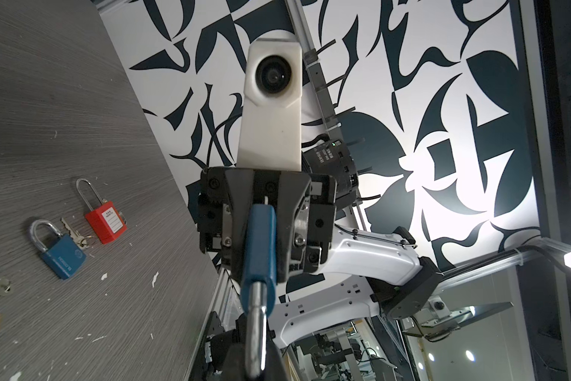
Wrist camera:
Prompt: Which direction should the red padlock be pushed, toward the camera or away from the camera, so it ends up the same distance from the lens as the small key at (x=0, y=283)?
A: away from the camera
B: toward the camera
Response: B

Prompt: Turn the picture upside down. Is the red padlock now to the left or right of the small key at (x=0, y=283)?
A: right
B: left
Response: B

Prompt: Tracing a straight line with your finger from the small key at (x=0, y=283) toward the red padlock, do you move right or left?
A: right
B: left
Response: A

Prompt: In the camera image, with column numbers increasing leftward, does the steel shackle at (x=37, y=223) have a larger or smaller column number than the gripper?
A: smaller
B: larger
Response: B

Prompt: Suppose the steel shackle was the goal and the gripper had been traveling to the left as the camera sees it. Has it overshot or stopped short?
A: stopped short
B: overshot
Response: A

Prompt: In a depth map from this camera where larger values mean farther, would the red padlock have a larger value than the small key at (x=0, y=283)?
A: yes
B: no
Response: A

